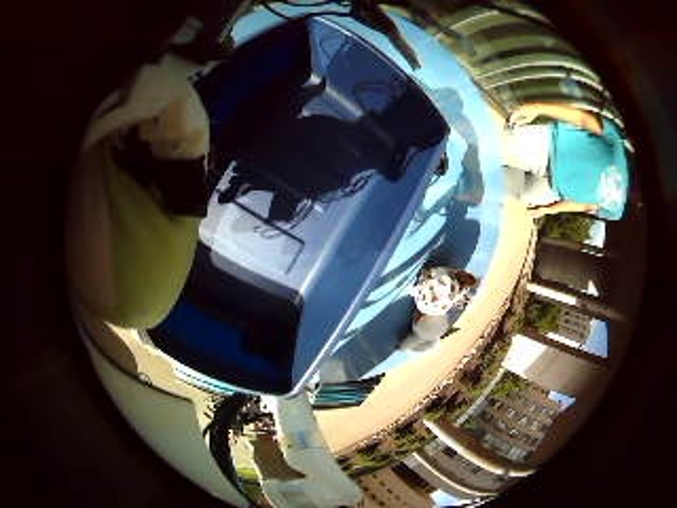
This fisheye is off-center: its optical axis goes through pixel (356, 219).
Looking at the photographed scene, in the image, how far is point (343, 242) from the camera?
0.205 m

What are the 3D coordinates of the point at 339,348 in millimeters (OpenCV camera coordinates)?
(-27, 215, 263)

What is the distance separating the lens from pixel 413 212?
15.2cm

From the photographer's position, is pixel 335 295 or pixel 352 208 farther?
pixel 352 208

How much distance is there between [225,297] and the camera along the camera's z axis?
16.4 cm

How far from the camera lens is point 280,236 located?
0.188 meters

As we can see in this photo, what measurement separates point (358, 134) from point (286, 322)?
0.969ft

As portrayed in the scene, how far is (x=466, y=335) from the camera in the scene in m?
2.511

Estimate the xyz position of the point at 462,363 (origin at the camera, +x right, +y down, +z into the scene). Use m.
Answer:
(2.928, 3.462, 2.953)

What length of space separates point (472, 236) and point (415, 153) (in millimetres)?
374

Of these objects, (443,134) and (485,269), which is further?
(485,269)

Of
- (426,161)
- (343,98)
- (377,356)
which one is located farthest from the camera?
(377,356)

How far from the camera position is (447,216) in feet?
1.100

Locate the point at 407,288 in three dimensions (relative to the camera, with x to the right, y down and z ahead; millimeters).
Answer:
(110, 112, 311)

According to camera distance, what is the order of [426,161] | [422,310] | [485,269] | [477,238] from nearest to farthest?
[426,161], [422,310], [477,238], [485,269]

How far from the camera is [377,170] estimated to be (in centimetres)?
22.9

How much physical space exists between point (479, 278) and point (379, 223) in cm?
57.0

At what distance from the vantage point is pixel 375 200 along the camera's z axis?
199mm

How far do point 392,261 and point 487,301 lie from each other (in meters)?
4.011

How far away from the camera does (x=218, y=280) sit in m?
0.158

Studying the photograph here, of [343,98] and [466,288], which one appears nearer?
[343,98]

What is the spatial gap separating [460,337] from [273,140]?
3.754 meters

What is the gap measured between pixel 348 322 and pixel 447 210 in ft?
1.063
